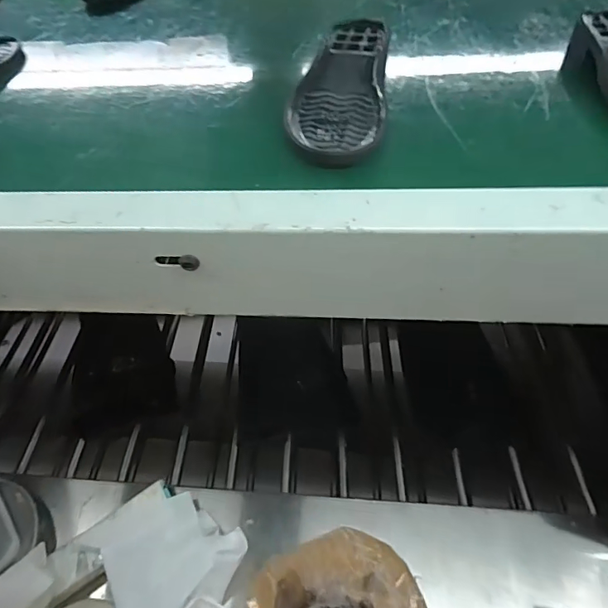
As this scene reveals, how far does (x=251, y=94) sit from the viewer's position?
1.304ft

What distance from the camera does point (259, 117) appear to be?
0.368 metres

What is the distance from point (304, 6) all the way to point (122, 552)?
0.644 m

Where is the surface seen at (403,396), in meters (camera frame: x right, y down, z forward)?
(0.119, 0.109, 0.599)

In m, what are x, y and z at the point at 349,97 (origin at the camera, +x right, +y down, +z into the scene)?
(0.036, -0.171, 0.375)

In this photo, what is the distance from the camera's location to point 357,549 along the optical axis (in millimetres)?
475

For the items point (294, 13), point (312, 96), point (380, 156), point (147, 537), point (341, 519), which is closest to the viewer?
point (380, 156)

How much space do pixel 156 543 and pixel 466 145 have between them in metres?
0.435

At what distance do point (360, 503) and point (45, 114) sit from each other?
1.605ft

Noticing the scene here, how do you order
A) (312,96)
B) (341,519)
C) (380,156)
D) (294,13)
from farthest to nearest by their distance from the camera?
(294,13) > (341,519) > (312,96) > (380,156)

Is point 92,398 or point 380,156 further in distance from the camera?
point 92,398

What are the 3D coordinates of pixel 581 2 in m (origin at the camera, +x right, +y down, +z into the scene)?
(0.312, -0.342, 0.530)

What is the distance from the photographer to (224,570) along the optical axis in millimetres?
438

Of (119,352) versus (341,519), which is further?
(119,352)

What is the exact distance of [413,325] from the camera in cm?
61.3

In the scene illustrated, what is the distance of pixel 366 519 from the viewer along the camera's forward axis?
19.52 inches

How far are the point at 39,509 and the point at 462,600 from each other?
422 mm

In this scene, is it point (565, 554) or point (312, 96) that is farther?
point (565, 554)

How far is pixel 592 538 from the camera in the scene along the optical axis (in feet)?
1.639

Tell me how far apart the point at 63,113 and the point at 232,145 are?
172 mm

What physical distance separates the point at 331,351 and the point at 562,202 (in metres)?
0.365

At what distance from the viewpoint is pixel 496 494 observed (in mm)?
557

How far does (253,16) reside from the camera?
551 mm
